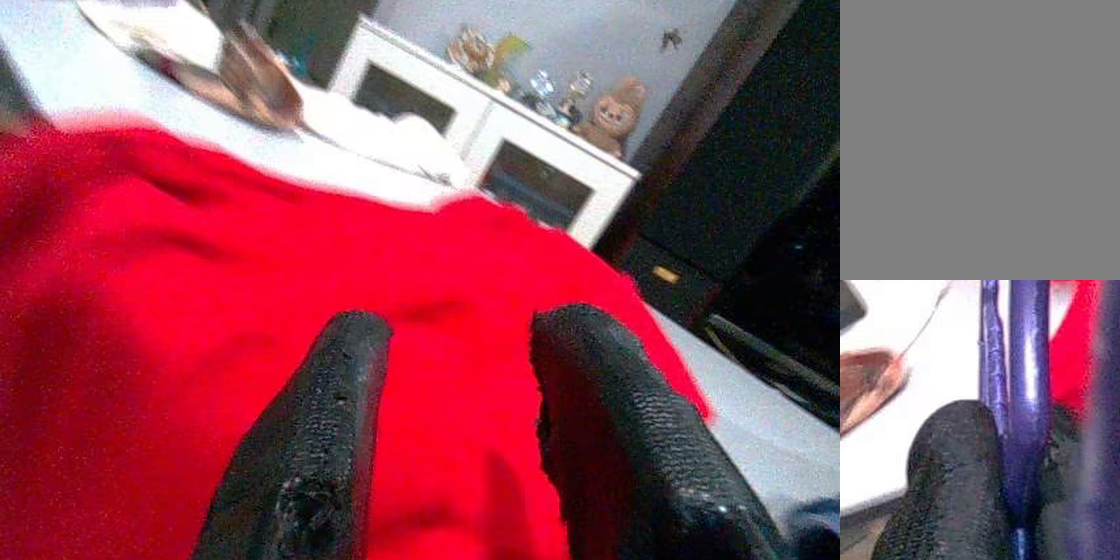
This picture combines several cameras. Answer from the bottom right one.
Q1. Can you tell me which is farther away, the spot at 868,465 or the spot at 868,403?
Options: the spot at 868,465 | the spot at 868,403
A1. the spot at 868,403

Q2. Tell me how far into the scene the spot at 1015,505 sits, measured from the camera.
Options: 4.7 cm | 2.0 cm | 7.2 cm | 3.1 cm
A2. 7.2 cm

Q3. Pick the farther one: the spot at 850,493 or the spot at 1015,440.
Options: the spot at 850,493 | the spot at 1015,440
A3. the spot at 850,493

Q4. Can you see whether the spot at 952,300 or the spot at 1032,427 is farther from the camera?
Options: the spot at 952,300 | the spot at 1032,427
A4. the spot at 952,300

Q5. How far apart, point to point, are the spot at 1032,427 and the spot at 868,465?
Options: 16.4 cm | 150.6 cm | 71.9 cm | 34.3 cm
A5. 34.3 cm

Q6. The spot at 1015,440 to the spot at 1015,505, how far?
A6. 0.8 cm.

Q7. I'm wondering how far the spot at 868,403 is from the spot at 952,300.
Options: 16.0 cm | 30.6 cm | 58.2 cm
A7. 30.6 cm

